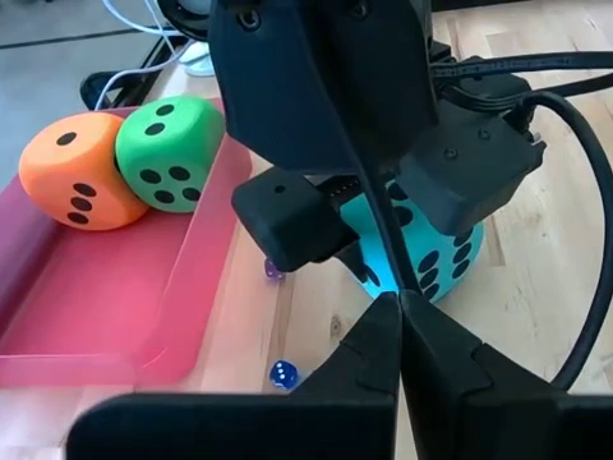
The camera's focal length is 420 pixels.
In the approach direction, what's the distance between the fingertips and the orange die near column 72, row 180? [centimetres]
23.4 centimetres
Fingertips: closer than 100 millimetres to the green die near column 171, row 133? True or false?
False
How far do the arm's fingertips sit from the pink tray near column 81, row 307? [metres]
0.334 metres
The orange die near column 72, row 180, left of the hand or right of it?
Left
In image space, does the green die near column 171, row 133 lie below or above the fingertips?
Above
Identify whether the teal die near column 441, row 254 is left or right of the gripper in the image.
Right
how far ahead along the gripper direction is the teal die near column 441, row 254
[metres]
0.131 metres
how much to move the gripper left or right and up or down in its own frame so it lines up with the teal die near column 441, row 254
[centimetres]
3.7 centimetres right; 4.0 centimetres down
